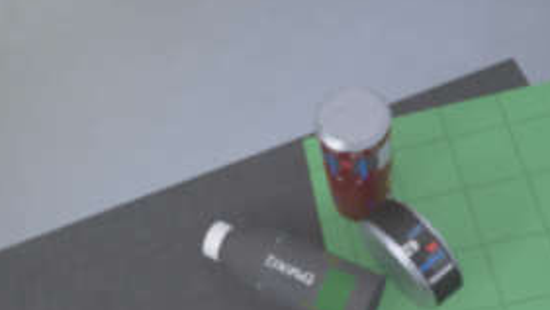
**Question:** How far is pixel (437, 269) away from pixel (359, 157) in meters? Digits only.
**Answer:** 0.09

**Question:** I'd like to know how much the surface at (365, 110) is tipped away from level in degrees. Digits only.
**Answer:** 0

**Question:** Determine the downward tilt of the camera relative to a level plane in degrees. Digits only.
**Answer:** 60

